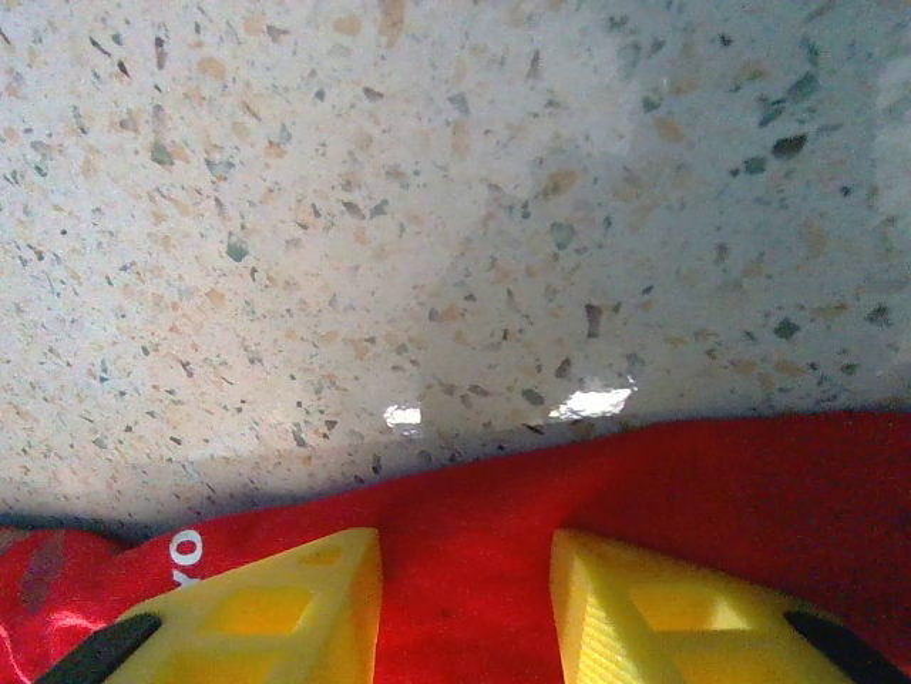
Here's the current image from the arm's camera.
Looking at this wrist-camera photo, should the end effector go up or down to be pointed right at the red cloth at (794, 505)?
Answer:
up
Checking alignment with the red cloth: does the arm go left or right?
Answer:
right
